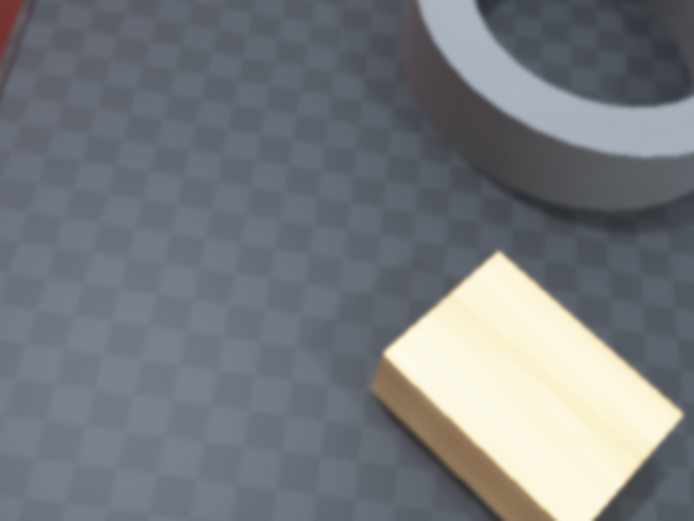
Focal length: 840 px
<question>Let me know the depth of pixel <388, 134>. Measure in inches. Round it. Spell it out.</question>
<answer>Nine inches</answer>
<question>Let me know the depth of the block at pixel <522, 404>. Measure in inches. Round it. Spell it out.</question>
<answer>Seven inches</answer>
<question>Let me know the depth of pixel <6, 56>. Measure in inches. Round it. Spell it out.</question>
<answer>Forty-six inches</answer>
